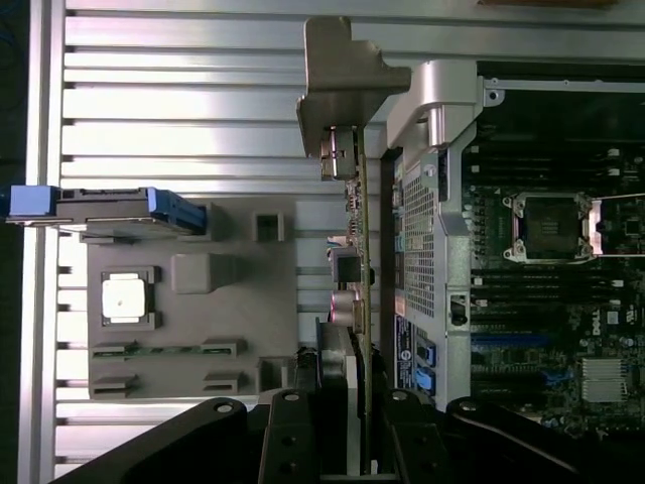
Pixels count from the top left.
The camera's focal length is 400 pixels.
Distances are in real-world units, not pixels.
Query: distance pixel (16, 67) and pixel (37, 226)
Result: About 142.0 cm, straight-line.
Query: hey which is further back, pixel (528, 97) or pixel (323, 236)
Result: Farther: pixel (323, 236)
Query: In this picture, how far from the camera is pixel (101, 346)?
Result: Depth: 39.0 cm.
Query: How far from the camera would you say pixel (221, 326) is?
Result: It's 41.6 cm away.
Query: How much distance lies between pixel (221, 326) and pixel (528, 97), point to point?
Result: Around 34.5 cm, point to point.
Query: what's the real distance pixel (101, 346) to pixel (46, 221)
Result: Just about 16.9 cm.
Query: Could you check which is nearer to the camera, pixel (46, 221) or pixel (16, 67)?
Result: pixel (46, 221)
